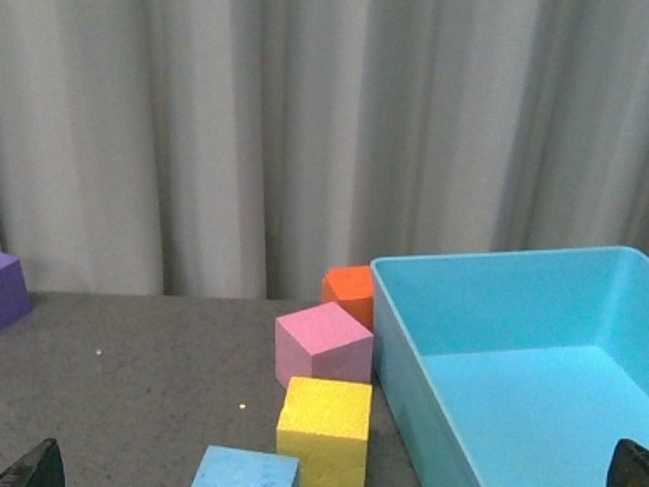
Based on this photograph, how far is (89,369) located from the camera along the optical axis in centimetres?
57.2

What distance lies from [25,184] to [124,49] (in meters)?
0.181

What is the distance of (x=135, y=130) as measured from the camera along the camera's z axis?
63.2 cm

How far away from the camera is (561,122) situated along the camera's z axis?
69.7cm

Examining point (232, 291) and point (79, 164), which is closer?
point (79, 164)

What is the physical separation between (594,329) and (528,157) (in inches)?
7.18

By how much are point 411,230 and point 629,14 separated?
11.05 inches

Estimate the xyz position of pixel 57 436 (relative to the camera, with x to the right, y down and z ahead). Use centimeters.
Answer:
(-20.8, 15.0, 49.1)

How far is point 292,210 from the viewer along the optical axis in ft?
2.329

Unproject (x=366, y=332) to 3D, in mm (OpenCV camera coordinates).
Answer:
(33, 72, 531)

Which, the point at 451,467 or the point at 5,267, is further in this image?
the point at 5,267

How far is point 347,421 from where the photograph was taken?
0.429 m

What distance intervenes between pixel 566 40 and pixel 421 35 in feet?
0.440

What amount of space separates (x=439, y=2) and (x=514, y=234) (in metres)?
0.250

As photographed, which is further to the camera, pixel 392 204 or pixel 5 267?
pixel 392 204

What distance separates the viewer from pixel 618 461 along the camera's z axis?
9.9 centimetres

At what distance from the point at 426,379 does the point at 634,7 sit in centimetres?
40.8

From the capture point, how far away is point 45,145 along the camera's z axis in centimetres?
63.3

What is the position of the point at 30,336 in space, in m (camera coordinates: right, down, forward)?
(-0.284, 0.089, 0.615)

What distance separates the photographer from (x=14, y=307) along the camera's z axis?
0.633 meters

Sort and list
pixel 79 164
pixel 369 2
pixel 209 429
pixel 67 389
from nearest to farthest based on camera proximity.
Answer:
pixel 209 429, pixel 67 389, pixel 369 2, pixel 79 164

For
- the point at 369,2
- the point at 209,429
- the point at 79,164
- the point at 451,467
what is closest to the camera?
the point at 451,467

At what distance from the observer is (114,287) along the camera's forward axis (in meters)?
0.695
